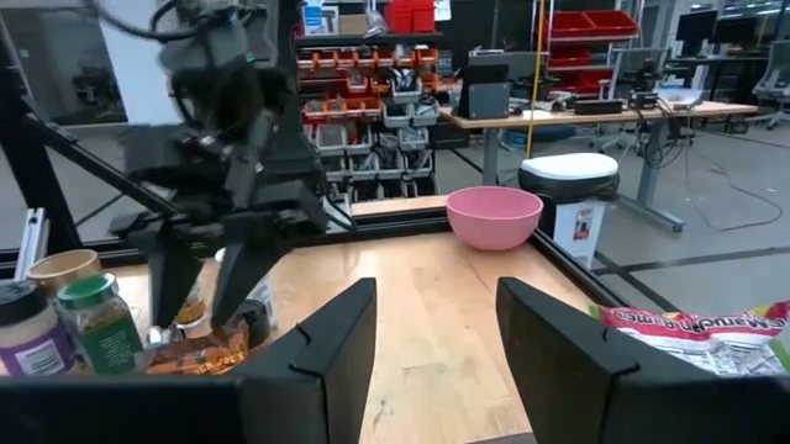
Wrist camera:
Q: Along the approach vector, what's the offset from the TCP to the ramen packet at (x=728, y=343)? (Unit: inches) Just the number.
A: 4.7
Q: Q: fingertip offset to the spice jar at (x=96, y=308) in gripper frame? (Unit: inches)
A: 11.2 to the left, 5.7 down, 8.5 forward
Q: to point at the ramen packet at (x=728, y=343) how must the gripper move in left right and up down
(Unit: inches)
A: 8.1 to the right, 4.2 down
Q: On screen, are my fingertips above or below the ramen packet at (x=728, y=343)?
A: above
